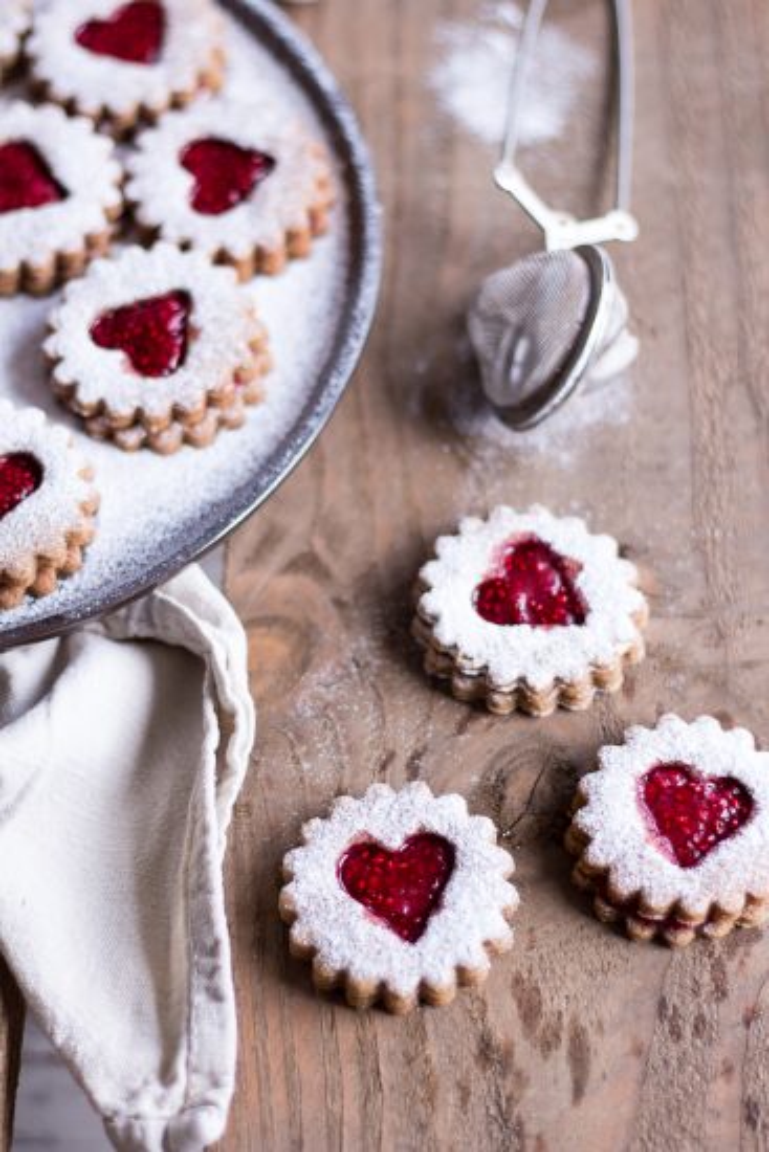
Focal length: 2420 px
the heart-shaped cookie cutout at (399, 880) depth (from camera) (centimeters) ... 55.8
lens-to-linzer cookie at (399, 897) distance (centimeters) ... 55.6
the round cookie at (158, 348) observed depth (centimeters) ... 61.8
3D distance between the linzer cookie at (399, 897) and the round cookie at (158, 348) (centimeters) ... 15.8
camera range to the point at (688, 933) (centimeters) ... 56.0
